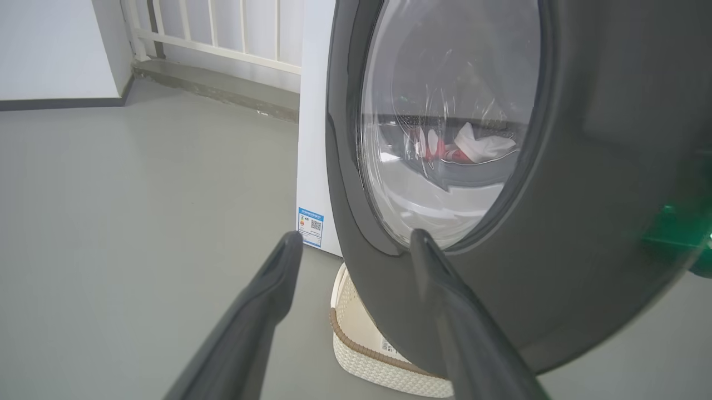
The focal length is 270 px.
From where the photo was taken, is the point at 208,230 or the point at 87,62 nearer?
the point at 208,230

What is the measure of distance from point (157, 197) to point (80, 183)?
24.4 cm

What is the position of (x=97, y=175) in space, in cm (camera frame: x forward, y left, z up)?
(83.9, 80.7, 6.5)

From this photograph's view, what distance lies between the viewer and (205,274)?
0.65 m

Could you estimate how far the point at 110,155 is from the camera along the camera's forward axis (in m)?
0.93

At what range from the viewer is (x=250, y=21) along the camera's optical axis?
1058 mm

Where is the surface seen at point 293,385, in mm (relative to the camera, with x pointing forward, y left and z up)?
(484, 106, -340)

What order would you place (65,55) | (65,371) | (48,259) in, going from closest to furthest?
(65,371) → (48,259) → (65,55)

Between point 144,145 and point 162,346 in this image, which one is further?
point 144,145

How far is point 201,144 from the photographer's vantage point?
1.06m

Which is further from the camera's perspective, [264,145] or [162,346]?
[264,145]

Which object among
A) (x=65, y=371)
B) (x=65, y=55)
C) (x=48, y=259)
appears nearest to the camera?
(x=65, y=371)

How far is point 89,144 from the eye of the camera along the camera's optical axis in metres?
0.96

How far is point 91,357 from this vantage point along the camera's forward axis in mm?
467

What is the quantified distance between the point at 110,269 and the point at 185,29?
3.370ft

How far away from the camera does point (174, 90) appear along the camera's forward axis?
1.38 metres

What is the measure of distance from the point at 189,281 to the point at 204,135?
0.68m

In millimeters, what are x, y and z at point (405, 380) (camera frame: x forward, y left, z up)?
(423, -81, -289)

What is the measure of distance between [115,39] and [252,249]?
1103 millimetres

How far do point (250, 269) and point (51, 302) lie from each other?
389mm

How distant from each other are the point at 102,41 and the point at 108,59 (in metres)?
0.07

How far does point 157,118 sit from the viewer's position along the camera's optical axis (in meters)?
1.17

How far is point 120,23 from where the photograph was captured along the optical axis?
109.3cm
